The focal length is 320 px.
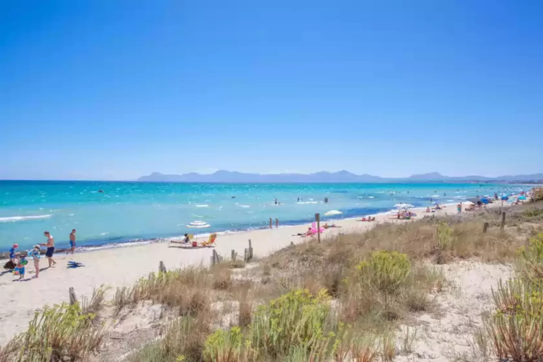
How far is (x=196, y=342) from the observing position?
3.78 meters

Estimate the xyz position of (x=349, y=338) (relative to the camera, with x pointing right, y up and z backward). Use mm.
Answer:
(892, -1798, -3646)

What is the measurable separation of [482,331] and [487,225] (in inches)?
312

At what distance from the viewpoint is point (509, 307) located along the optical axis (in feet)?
11.3

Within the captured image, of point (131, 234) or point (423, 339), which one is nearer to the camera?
point (423, 339)

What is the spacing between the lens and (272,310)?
142 inches

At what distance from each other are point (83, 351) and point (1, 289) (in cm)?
969

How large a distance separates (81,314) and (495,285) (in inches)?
283

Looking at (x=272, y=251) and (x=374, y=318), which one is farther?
(x=272, y=251)

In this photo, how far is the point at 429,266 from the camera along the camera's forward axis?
7277 millimetres

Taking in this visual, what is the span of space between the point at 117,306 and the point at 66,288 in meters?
6.58

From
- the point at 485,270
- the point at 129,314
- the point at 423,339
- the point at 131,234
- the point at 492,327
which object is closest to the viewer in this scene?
the point at 492,327

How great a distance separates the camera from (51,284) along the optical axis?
38.4ft

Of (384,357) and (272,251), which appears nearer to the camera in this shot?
(384,357)

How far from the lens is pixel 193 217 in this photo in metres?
35.6

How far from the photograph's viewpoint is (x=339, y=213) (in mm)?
34250

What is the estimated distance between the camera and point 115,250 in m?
18.4

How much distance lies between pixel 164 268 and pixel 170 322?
4018mm

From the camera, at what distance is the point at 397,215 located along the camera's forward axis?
31219mm

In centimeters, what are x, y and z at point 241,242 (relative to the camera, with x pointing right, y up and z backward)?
(-201, -413, -2144)

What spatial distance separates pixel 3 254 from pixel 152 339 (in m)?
17.7

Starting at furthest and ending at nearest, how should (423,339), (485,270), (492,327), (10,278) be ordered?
(10,278) → (485,270) → (423,339) → (492,327)

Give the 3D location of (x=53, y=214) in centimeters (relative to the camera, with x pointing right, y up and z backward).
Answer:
(-2413, -372, -3538)
